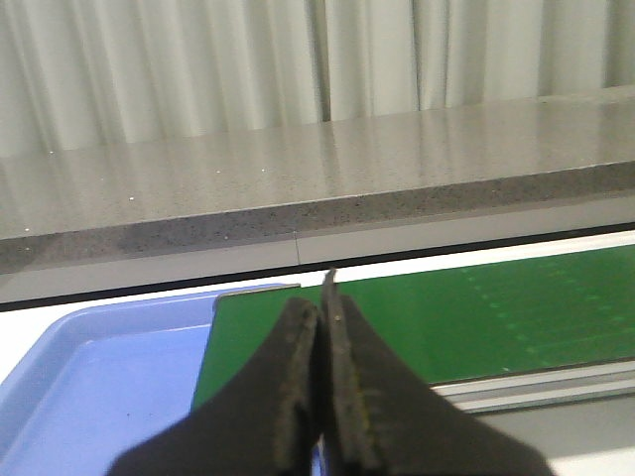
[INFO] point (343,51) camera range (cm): 115.5
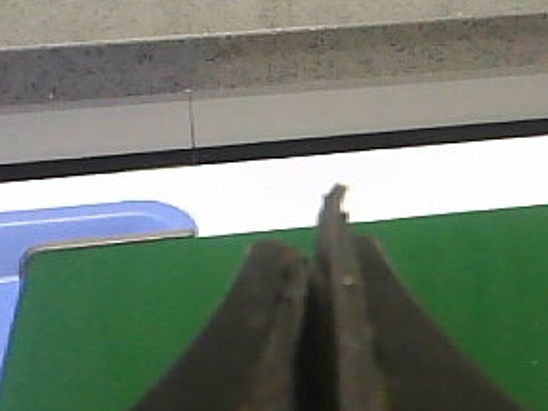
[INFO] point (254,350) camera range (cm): 8.8
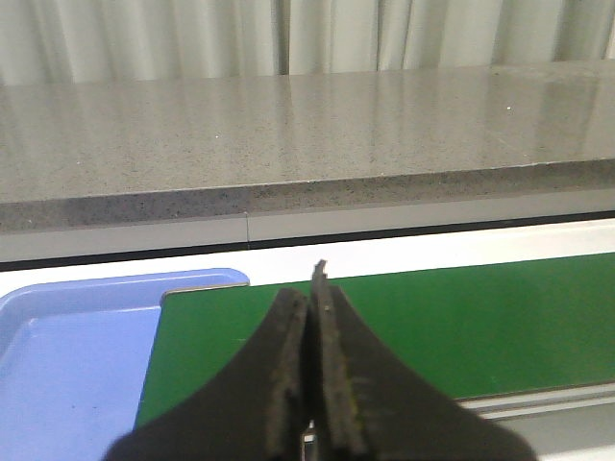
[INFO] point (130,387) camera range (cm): 41.8
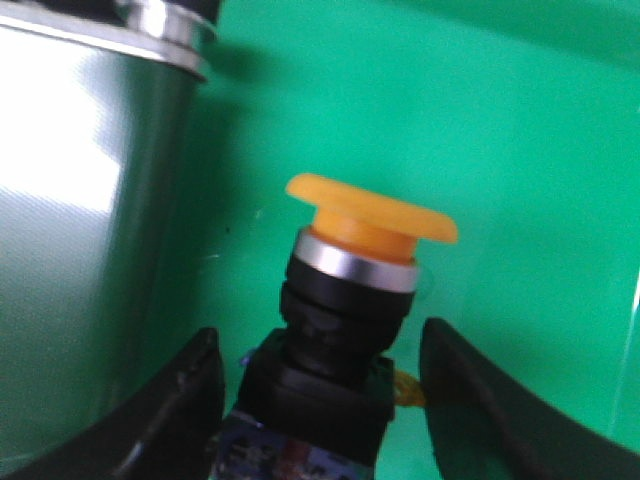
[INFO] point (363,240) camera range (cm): 10.1
